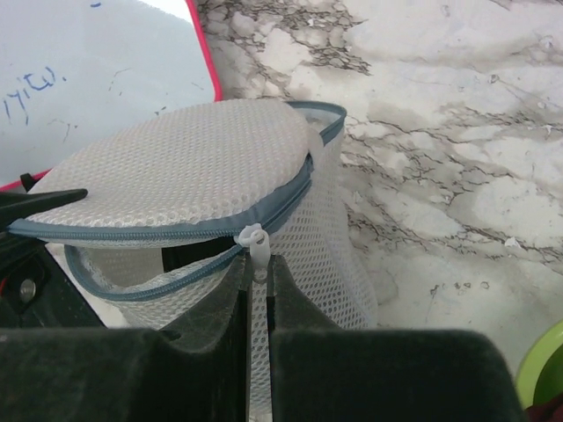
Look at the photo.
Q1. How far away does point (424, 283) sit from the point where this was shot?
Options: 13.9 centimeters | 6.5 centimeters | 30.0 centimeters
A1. 30.0 centimeters

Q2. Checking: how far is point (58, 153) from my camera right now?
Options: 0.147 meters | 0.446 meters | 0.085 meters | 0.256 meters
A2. 0.446 meters

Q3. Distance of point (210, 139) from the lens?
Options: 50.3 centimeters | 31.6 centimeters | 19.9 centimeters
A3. 19.9 centimeters

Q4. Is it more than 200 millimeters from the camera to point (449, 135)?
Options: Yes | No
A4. Yes

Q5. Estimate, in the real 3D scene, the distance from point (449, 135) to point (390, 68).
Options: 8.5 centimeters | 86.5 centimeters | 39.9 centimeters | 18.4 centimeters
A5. 8.5 centimeters

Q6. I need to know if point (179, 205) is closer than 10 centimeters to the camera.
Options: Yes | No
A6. No

